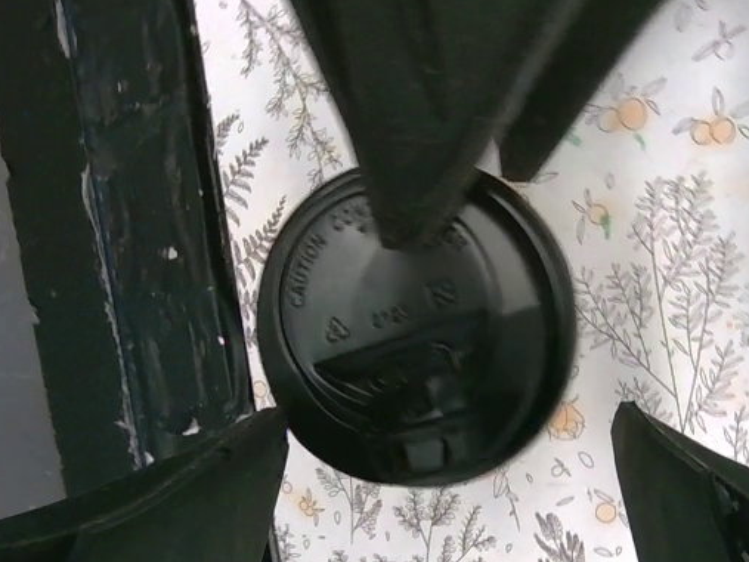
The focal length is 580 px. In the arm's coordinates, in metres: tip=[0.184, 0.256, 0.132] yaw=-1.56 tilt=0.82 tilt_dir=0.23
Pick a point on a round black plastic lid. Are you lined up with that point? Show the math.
Round black plastic lid: pixel (417, 363)
Spot straight below the gripper: (450, 421)
Gap right in the picture ≈ -0.008 m
Gap up in the picture ≈ 0.015 m
Picture right, in the arm's axes = (cos(yaw), sin(yaw)) = (cos(-1.56), sin(-1.56)) = (0.011, -1.000)
Picture up, in the arm's axes = (-sin(yaw), cos(yaw)) = (1.000, 0.011)
Move = gap right * picture right + gap up * picture up = -0.008 * (0.011, -1.000) + 0.015 * (1.000, 0.011) = (0.015, 0.008) m
Goal = tip + move = (0.184, 0.256) + (0.015, 0.008) = (0.199, 0.264) m
Length of the move = sqrt(0.015^2 + 0.008^2) = 0.017 m
Lined up (within 0.02 m)? 0.017 < 0.02, so yes
